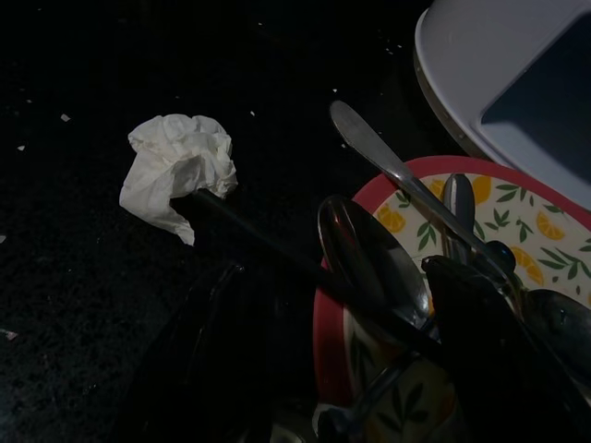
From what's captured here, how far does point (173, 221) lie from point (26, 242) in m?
0.05

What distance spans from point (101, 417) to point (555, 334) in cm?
19.1

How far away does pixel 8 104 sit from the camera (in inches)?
6.50

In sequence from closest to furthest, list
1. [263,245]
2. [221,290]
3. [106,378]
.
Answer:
[221,290] → [106,378] → [263,245]

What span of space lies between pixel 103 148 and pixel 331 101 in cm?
13.3

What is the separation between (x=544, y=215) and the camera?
21.6cm

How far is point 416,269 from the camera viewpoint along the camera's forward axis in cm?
15.8

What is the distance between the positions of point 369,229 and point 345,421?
75mm

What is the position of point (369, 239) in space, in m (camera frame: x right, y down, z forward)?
(0.029, 0.008, 0.159)

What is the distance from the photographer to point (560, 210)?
22.0 centimetres

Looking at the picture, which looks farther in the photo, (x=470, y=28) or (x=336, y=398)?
(x=470, y=28)

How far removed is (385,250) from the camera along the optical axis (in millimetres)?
157

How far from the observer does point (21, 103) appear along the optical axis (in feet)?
0.55

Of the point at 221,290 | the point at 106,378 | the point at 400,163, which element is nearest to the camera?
the point at 221,290

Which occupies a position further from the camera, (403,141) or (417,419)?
(403,141)

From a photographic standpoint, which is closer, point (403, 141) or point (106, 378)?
point (106, 378)

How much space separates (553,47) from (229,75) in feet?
0.56

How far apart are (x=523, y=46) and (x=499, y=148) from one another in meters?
0.06

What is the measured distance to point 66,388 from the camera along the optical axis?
0.396 ft

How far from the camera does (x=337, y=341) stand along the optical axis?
140mm

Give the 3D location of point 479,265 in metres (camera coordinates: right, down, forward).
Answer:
(0.086, 0.021, 0.180)

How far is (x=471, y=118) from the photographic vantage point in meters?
0.23

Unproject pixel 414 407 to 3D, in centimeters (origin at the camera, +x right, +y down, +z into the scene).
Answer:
(4.1, 6.8, 13.5)
